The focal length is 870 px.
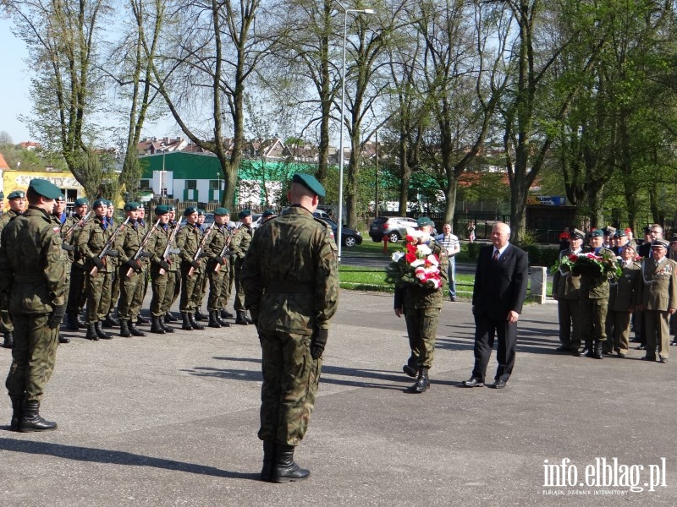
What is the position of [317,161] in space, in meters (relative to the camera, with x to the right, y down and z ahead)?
(-1.21, -5.37, 50.69)

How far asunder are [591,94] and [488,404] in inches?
1154

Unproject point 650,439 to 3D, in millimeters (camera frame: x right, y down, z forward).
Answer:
(2818, 1686, 7828)

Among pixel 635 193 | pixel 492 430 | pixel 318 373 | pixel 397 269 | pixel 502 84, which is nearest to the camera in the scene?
pixel 318 373

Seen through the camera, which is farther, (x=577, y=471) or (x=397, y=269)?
(x=397, y=269)

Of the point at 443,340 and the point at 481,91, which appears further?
the point at 481,91

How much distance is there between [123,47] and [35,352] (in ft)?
106

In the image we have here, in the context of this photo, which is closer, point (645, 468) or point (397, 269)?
point (645, 468)

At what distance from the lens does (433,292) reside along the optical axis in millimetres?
10164

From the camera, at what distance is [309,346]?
632cm

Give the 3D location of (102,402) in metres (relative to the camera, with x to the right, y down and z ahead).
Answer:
(-2.36, 1.50, 8.69)

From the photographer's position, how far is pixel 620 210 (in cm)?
4056

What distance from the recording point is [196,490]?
5.88 m

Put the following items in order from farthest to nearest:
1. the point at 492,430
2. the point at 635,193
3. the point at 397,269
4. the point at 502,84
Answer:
the point at 502,84, the point at 635,193, the point at 397,269, the point at 492,430

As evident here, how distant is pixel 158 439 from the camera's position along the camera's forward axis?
23.8 feet

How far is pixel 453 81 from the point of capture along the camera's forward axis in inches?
1747

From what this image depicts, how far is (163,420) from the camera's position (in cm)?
802

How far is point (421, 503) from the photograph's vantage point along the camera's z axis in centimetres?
578

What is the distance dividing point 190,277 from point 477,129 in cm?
4017

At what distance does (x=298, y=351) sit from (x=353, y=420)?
2.25 meters

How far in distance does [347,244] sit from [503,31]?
15180 millimetres

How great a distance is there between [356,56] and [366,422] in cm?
3730

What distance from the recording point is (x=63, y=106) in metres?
37.6
